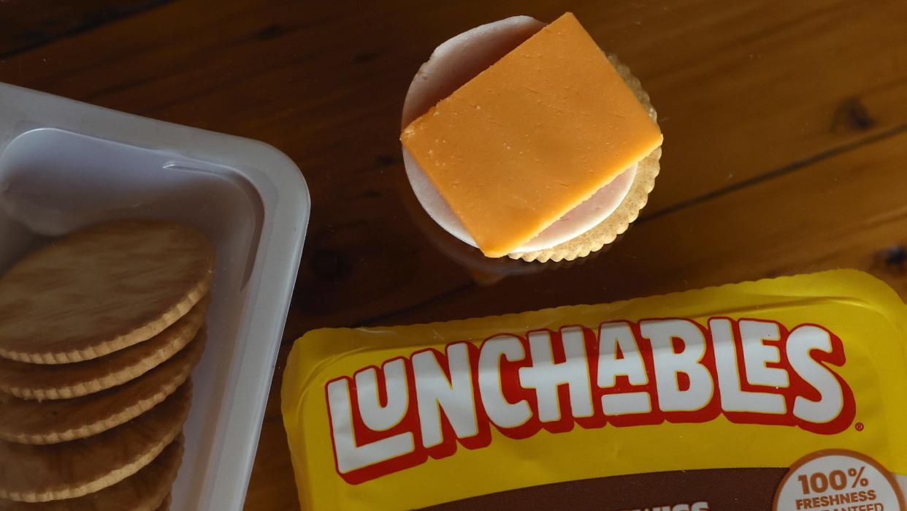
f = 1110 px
- Euclidean distance the round cracker seen at x=622, y=209 to the orange cheese slice seen at x=531, y=136: 2.9 cm
- sensor-to-round cracker seen at x=622, y=209 distance: 23.8 cm
- the orange cheese slice seen at x=531, y=136 distance to camera: 22.4 cm
- lens-to-pixel x=272, y=191 distance: 21.8 cm
- lens-to-pixel x=682, y=118 distance: 24.8 cm
- pixel x=410, y=343 depth from viewpoint: 23.8 cm
- spatial distance pixel x=272, y=191 to pixel x=410, y=343: 4.6 cm
